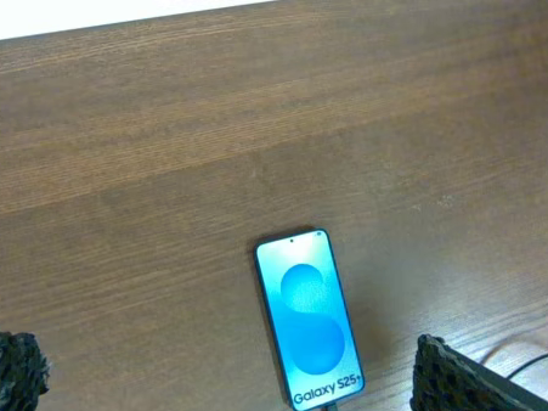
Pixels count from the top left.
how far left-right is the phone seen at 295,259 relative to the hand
5.7 cm to the right.
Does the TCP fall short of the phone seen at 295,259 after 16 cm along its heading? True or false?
True.
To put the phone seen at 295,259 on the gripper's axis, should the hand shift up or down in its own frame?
Down.
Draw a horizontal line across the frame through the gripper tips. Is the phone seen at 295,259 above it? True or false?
True.
